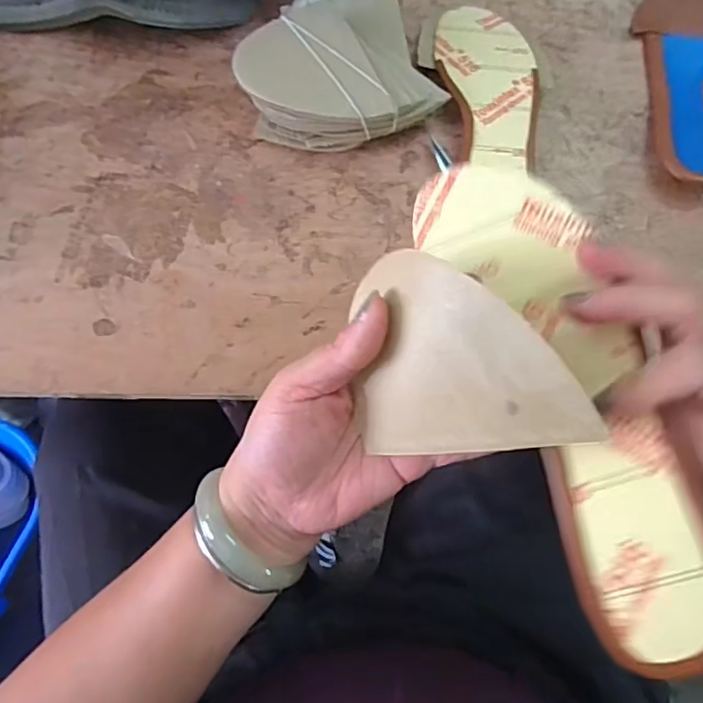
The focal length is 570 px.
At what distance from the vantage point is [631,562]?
23.1 centimetres

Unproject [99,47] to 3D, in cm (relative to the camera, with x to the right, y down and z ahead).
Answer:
(-20.4, -24.6, 46.0)

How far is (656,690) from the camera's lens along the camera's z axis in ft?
1.498

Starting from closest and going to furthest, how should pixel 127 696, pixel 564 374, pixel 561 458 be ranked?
pixel 564 374 < pixel 561 458 < pixel 127 696

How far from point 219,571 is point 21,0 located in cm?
47.3

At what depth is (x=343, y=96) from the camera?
0.399m

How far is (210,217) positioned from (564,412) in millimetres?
294

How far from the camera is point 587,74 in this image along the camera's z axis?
0.465m

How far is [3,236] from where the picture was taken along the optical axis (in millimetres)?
404

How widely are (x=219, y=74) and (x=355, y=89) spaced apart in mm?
128

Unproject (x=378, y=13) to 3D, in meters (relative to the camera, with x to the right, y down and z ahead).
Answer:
(0.021, -0.264, 0.436)

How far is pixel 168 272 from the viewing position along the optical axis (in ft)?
1.307

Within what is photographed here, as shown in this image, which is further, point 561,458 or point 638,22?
point 638,22

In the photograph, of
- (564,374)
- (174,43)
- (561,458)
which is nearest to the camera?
(564,374)

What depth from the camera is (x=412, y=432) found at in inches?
10.04

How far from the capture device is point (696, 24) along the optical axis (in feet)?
1.558

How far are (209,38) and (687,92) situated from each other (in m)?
0.396

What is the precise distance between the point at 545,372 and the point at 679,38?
43.2 centimetres

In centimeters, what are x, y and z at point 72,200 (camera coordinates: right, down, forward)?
(-20.1, -10.9, 41.5)

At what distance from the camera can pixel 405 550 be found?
534 mm

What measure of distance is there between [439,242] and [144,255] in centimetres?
22.5

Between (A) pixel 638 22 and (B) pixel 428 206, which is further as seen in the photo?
(A) pixel 638 22

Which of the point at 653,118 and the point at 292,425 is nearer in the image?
the point at 292,425
